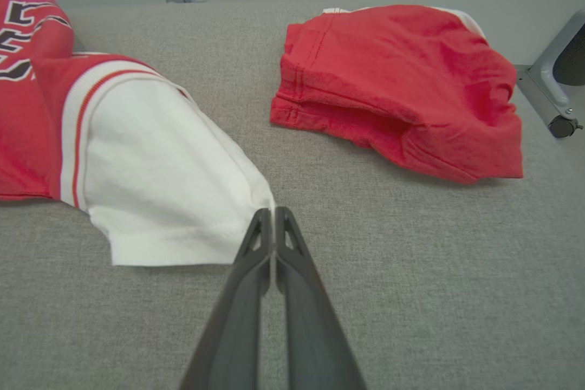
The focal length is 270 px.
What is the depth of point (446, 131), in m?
0.142
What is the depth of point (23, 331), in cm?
13.1
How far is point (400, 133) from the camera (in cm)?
15.7
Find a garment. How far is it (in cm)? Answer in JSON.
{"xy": [396, 80], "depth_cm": 16.6}
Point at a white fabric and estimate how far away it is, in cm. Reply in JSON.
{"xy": [175, 191], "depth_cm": 11.6}
